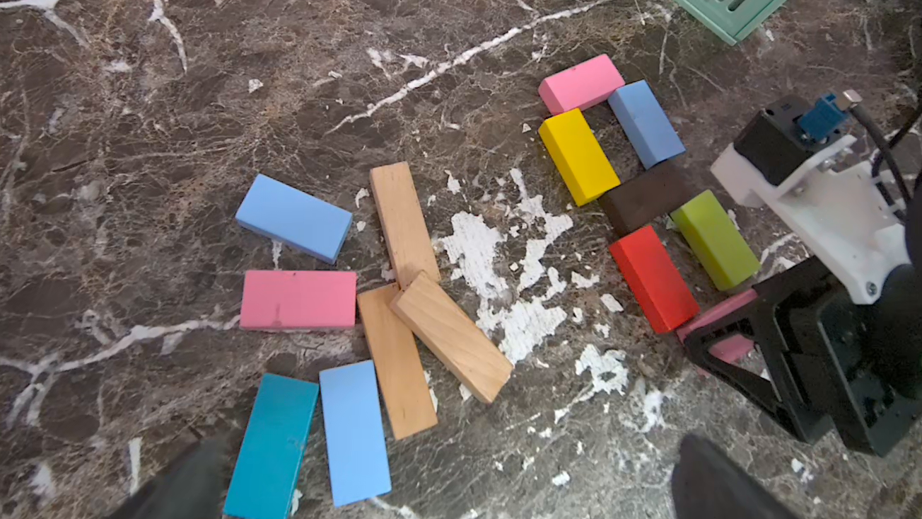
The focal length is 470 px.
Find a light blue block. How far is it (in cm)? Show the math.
Position in the image: (278, 212)
Edges: (244, 197), (344, 239)
Apparent size = sqrt((344 - 244)^2 + (239 - 197)^2) = 108 px
True size: about 6.2 cm
Depth = focal length * true size / apparent size = 470 * 6.2 / 108 = 27.0 cm
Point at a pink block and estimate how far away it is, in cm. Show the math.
Position in the image: (288, 297)
Edges: (242, 300), (355, 300)
Apparent size = 355 - 242 = 113 px
True size: about 6.0 cm
Depth = focal length * true size / apparent size = 470 * 6.0 / 113 = 25.0 cm
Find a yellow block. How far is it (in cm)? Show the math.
Position in the image: (566, 135)
Edges: (556, 114), (599, 196)
Apparent size = sqrt((599 - 556)^2 + (196 - 114)^2) = 93 px
True size: about 6.1 cm
Depth = focal length * true size / apparent size = 470 * 6.1 / 93 = 30.8 cm
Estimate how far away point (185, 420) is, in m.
0.24
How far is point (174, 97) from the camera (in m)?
0.30
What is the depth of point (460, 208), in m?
0.31
